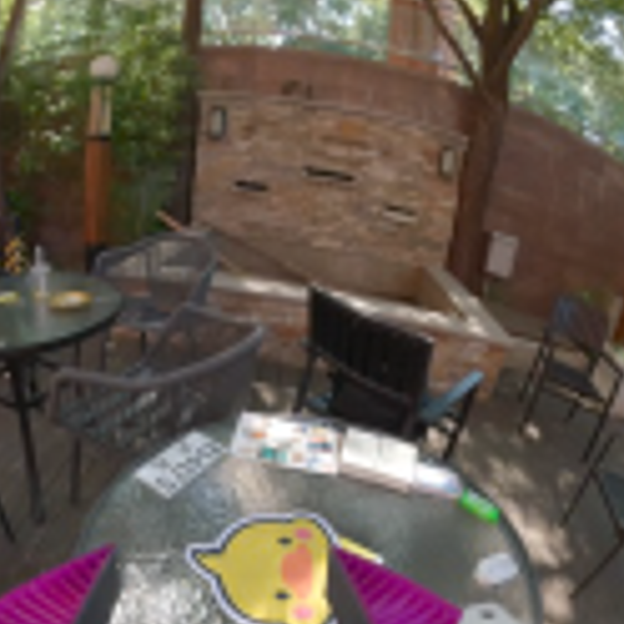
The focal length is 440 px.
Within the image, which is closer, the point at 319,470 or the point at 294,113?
the point at 319,470

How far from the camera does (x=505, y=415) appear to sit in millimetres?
2702

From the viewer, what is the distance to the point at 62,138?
3406 millimetres

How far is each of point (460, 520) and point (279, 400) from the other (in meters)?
1.69

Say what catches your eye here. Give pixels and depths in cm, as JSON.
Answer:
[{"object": "brick wall", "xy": [324, 173], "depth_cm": 416.8}, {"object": "mouse", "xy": [269, 576], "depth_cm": 54.9}, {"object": "round table", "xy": [22, 319], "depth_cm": 119.3}]

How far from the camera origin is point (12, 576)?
1.00m

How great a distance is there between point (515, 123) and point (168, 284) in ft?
13.19

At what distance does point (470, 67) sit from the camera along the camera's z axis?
3641mm

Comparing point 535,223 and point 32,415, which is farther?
point 535,223

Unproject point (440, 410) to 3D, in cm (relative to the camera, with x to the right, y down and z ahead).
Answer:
(41.9, 29.4, 134.6)

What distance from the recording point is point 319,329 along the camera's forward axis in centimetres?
151.4

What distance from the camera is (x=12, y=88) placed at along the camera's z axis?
3.13 meters

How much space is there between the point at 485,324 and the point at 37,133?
163.50 inches

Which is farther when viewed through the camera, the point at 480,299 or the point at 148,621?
the point at 480,299

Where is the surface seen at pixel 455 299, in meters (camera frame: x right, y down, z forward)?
(1.136, -0.133, 3.353)

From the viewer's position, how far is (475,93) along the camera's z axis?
3846 mm

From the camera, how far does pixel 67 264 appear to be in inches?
159.51

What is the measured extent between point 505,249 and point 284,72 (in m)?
2.88
